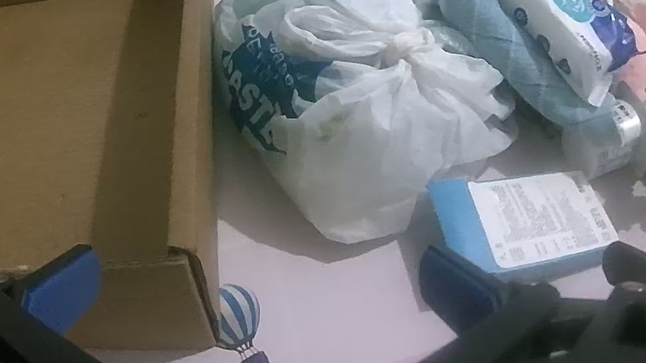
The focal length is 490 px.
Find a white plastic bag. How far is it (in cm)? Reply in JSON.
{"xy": [355, 108], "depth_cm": 26.6}
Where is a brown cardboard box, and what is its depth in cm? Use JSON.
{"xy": [10, 111], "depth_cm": 36.6}
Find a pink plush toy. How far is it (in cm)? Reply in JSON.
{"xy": [635, 73], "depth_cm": 31.7}
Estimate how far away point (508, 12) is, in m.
0.331
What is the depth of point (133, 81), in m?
0.385
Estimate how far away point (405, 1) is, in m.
0.314
